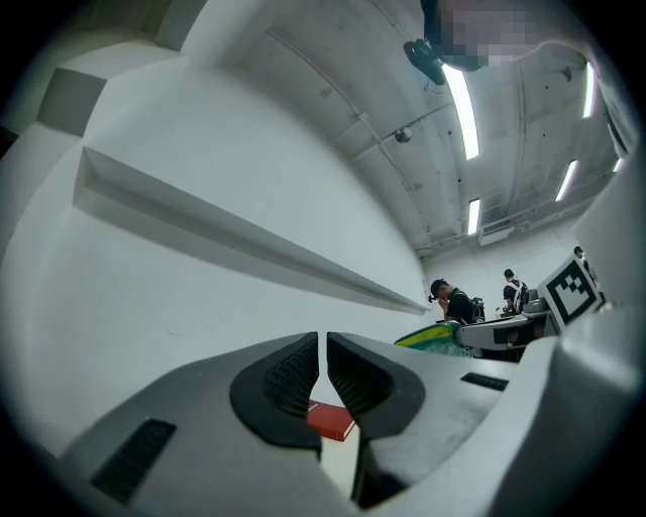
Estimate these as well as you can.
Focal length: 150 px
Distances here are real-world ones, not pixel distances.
The distance separating the spot at (423, 204) and the spot at (309, 121) is roughly 2.60 m.
distance from the spot at (369, 221) to the spot at (434, 195) is roughly 2.05 m
The estimated distance from the spot at (257, 220) to the spot at (400, 309) is 2.17 m.
The estimated depth of the spot at (257, 220) from the camera is 0.56 m.
Compared with the spot at (309, 121), the spot at (434, 195) is farther from the lens by 1.11 m.
